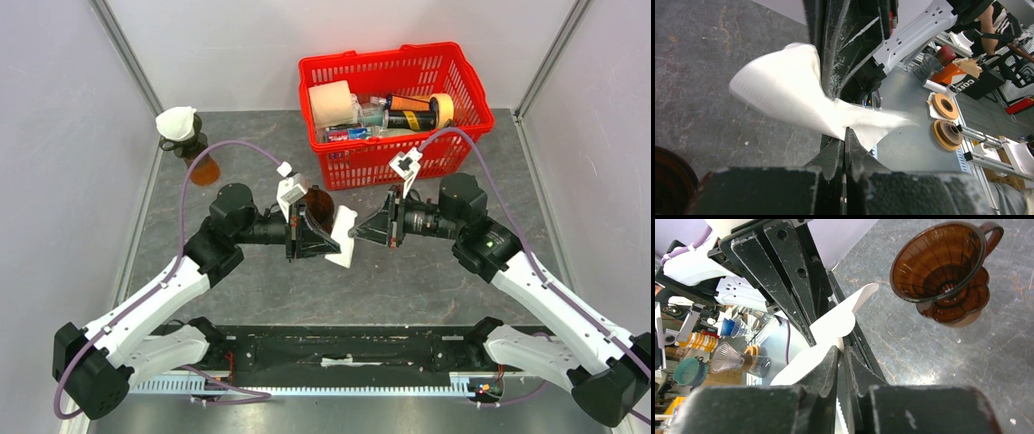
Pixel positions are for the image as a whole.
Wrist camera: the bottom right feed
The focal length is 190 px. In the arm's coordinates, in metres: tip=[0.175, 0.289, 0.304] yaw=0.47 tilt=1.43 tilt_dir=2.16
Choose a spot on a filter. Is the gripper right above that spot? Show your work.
Filter: pixel (834, 324)
Spot straight below the gripper: (944, 395)
Offset right in the picture ≈ 0.003 m
Offset up in the picture ≈ 0.017 m
Picture right, in the arm's axes = (cos(yaw), sin(yaw)) = (cos(0.47), sin(0.47)) = (0.892, 0.453)
Picture up, in the arm's axes = (-sin(yaw), cos(yaw)) = (-0.453, 0.892)
Move = offset right × picture right + offset up × picture up = 0.003 × (0.892, 0.453) + 0.017 × (-0.453, 0.892) = (-0.005, 0.017) m
Goal = tip + move = (0.175, 0.289) + (-0.005, 0.017) = (0.170, 0.306) m
Distance to move = √((-0.005)² + 0.017²) = 0.018 m
Lined up (within 0.02 m)? 0.018 < 0.02, so yes
